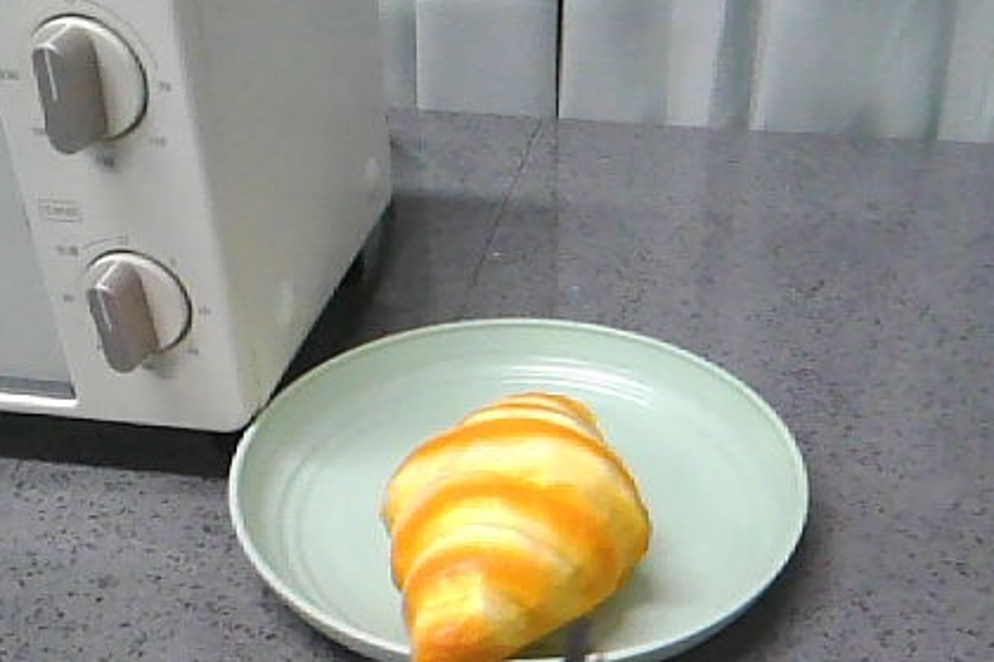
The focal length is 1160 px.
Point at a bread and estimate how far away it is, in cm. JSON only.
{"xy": [517, 521], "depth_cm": 32.7}
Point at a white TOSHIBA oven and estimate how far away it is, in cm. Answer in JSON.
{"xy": [84, 133], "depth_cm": 34.1}
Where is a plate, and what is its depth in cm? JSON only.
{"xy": [715, 462], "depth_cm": 43.2}
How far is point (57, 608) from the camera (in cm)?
37.9
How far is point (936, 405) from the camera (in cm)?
48.1
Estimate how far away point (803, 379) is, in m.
0.498
